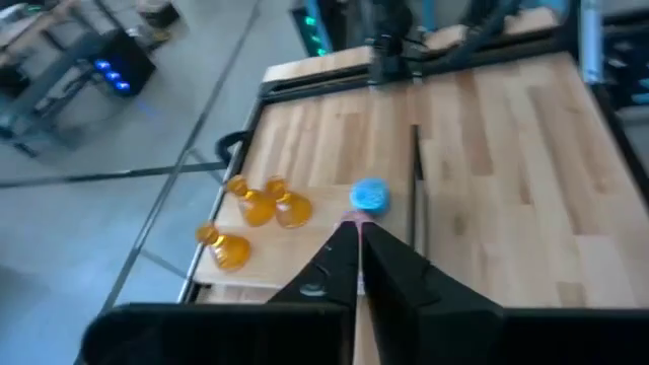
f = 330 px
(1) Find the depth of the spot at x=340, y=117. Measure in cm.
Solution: 77.9 centimetres.
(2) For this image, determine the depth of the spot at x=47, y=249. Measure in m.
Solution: 2.072 metres.
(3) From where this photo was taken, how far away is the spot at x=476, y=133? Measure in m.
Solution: 0.639 metres.
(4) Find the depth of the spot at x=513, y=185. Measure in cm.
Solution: 55.4 centimetres.
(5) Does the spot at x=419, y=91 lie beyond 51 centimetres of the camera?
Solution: Yes.
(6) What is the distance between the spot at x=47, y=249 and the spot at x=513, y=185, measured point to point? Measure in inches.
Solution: 103.4 inches.
